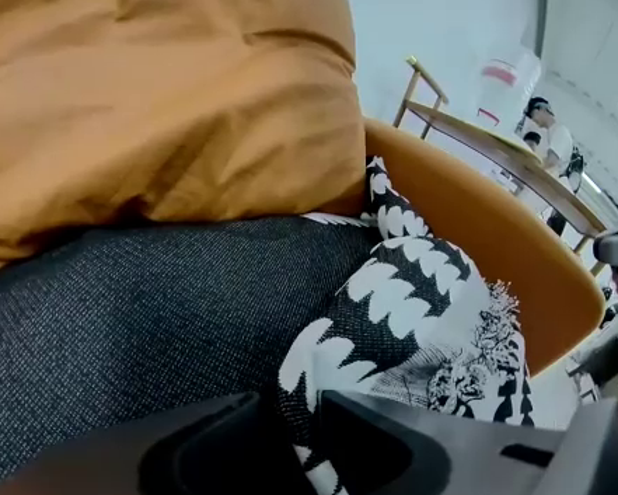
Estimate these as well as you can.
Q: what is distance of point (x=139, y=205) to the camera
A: Roughly 12.8 centimetres
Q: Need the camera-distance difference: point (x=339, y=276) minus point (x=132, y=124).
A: Roughly 7.2 centimetres
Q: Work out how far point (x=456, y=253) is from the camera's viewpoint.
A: Roughly 18.4 centimetres
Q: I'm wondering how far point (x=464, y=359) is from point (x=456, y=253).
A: Roughly 11.6 centimetres
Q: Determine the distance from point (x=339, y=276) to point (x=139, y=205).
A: Roughly 16.5 centimetres
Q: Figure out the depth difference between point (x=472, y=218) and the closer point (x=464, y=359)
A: Roughly 16.3 centimetres
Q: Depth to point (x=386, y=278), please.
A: Roughly 13.3 centimetres
